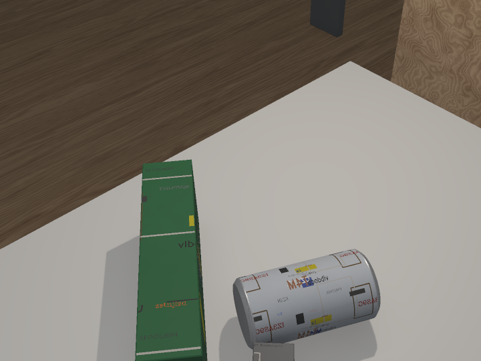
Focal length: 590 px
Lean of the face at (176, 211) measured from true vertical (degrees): 90
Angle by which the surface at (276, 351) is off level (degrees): 0
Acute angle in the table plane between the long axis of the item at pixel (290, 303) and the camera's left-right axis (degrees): 16
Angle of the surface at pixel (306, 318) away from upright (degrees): 25
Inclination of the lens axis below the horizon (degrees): 43
